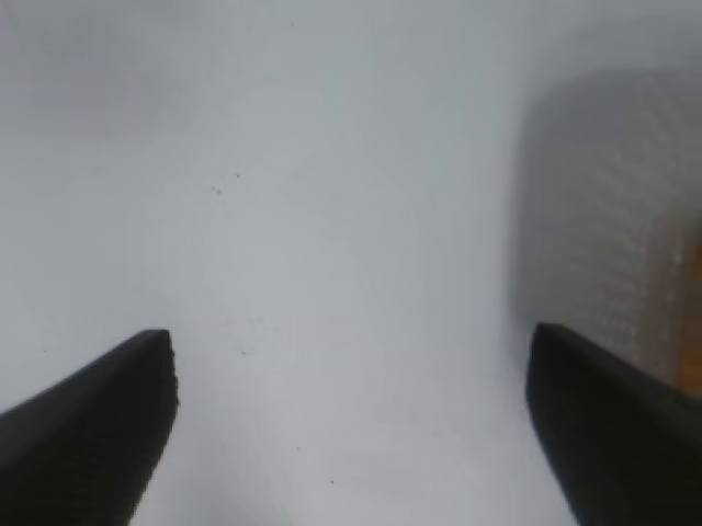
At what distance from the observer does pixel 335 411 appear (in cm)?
33.0

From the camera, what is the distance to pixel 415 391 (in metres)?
0.33

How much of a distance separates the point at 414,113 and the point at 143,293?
0.18m

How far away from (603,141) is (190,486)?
30.5 centimetres

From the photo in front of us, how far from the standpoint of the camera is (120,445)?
0.10 metres

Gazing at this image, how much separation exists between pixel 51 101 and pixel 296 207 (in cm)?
14.1

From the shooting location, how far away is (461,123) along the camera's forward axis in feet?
0.97

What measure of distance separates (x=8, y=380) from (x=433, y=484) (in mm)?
257

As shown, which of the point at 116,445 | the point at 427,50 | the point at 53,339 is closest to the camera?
the point at 116,445

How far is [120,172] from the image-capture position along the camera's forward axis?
31.0 cm

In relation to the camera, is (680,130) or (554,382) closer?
(554,382)

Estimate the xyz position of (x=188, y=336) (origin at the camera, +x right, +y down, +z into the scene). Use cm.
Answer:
(-9.7, 5.1, 32.6)

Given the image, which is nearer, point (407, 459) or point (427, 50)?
point (427, 50)

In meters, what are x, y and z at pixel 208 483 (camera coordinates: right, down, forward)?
(-0.089, 0.141, 0.340)

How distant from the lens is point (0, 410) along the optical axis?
1.100 ft

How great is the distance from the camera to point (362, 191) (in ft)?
1.00

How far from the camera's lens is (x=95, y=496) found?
9.0 centimetres

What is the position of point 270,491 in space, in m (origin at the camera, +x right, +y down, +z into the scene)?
(-0.052, 0.145, 0.340)

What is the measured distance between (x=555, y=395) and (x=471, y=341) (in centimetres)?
21.2

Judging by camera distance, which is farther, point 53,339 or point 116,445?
point 53,339

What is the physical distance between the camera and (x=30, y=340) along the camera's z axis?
33.0 cm

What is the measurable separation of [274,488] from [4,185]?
0.754 ft

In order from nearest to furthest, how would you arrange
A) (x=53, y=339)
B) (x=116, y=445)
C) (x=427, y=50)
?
(x=116, y=445), (x=427, y=50), (x=53, y=339)
